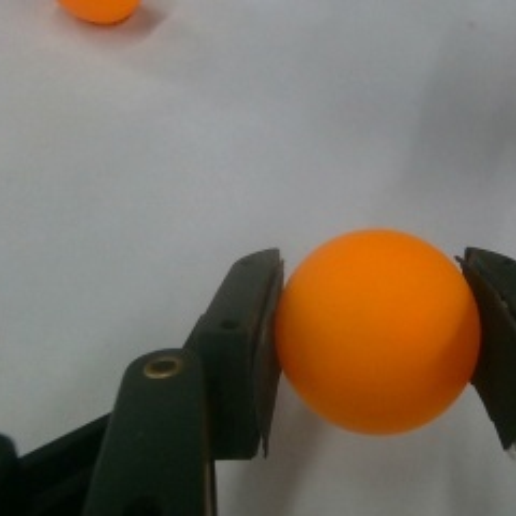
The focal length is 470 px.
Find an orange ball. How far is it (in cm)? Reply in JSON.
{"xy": [377, 327], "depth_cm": 6.7}
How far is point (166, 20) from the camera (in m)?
0.209
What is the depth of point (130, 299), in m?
0.135
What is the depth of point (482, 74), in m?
0.241
